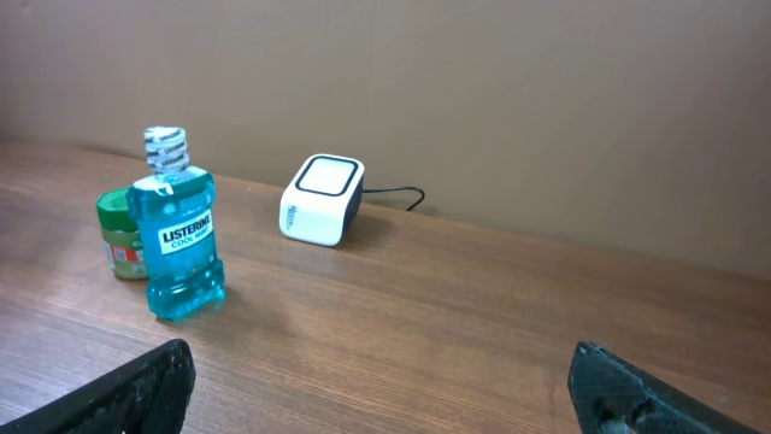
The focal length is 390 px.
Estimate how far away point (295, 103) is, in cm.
65.2
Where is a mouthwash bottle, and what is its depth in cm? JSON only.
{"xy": [170, 197], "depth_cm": 32.3}
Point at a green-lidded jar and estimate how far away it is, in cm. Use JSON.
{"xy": [118, 228], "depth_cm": 38.4}
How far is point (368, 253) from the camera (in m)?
0.514
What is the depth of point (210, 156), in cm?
73.6
